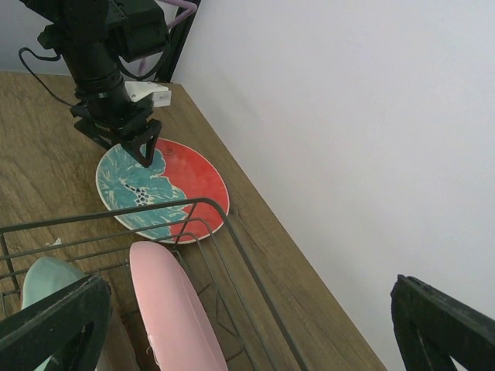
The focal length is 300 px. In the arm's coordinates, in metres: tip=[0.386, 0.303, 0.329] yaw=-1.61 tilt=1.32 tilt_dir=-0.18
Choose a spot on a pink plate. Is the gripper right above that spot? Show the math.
Pink plate: pixel (174, 310)
Going straight down, the gripper lands: below the picture
Gap right in the picture ≈ 0.012 m
Gap up in the picture ≈ 0.055 m
Picture right, in the arm's axes = (cos(yaw), sin(yaw)) = (cos(-1.61), sin(-1.61)) = (-0.039, -0.999)
Picture up, in the arm's axes = (-sin(yaw), cos(yaw)) = (0.999, -0.039)
Move = gap right × picture right + gap up × picture up = 0.012 × (-0.039, -0.999) + 0.055 × (0.999, -0.039) = (0.054, -0.014) m
Target = tip + move = (0.386, 0.303) + (0.054, -0.014) = (0.440, 0.289) m
Length of the move = √(0.054² + (-0.014)²) = 0.056 m
Lined up (within 0.02 m)? 0.056 ≥ 0.02, so no
